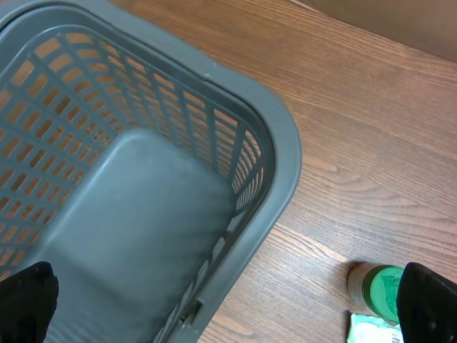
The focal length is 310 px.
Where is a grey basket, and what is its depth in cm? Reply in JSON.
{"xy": [53, 180], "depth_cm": 43.9}
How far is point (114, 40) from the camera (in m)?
0.283
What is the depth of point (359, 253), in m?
0.465
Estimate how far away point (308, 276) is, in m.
0.464
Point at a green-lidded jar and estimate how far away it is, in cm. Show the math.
Location: (373, 281)
Edge pixels: (372, 311), (376, 265)
Apparent size = √((376 - 372)² + (311 - 265)²) = 46 px
Real size ≈ 5.7 cm
Distance = focal length × real size / apparent size = 310 × 5.7 / 46 = 38.4 cm
